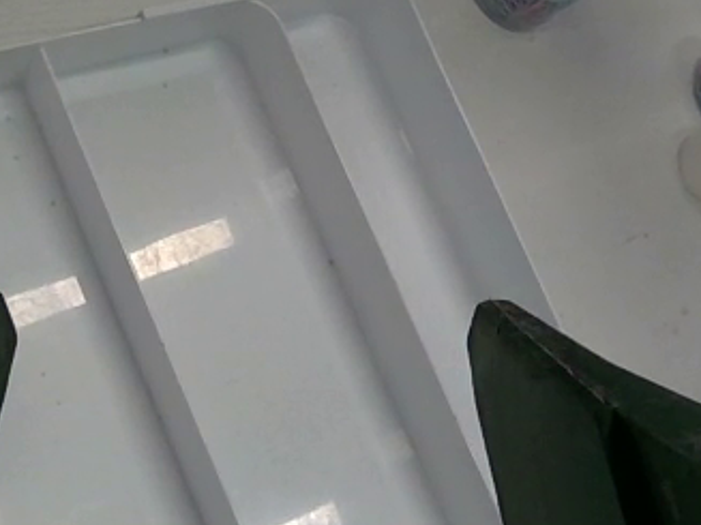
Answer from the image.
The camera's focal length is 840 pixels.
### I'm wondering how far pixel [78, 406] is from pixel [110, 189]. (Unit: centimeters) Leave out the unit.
8.7

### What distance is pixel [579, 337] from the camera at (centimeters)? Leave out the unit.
45.5

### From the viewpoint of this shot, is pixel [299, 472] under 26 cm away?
no

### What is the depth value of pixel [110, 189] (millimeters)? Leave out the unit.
332

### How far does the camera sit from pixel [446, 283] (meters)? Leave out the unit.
0.413

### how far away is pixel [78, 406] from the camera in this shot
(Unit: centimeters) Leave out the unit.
30.6

